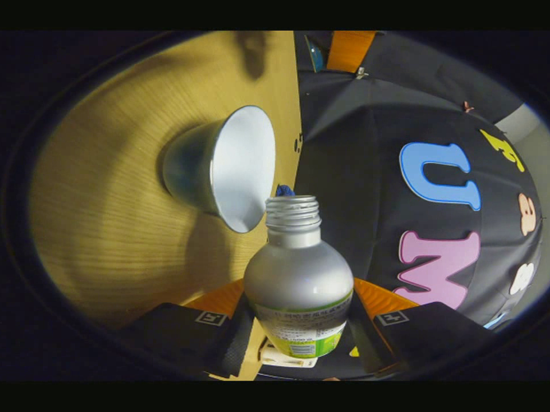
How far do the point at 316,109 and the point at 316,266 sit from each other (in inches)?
24.04

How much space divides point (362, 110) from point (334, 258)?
57.3 cm

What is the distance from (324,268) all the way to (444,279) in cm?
56.9

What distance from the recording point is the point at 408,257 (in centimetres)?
39.1

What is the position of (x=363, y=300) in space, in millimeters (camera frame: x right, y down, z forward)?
(51, 65, 85)

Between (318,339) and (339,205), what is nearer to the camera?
(318,339)

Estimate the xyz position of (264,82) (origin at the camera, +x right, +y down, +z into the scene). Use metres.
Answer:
(-0.028, -0.232, 0.233)

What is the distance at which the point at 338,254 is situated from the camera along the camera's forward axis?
100 mm

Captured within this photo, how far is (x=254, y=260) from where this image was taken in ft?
0.34

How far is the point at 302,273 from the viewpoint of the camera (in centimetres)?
8.3

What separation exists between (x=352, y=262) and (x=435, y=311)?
17.77 inches

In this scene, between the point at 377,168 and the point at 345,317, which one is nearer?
the point at 345,317

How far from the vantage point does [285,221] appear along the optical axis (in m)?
0.09

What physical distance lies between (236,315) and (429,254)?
0.55 meters

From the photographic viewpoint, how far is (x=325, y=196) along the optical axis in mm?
544

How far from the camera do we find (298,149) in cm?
58.6

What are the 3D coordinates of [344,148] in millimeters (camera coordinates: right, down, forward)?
(225, -221, 543)

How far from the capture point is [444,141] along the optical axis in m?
0.35

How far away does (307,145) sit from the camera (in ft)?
2.00

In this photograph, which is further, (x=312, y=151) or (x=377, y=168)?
(x=312, y=151)

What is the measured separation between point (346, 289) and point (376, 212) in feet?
1.50
